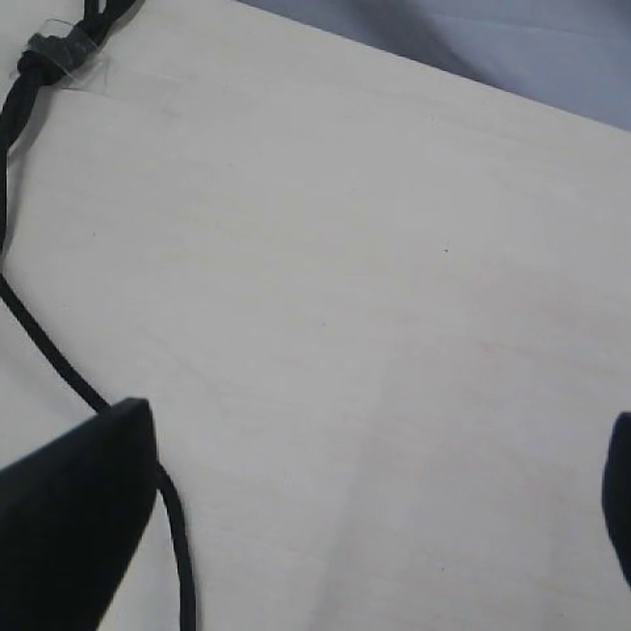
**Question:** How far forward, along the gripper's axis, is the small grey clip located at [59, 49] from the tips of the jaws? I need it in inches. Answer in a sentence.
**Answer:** The axial distance from the jaws to the small grey clip located at [59, 49] is 12.9 in.

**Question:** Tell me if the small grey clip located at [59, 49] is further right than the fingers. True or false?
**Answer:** False.

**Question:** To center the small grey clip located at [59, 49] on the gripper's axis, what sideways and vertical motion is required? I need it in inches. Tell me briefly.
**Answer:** You'd move 7.3 in to the left and 2.9 in up.

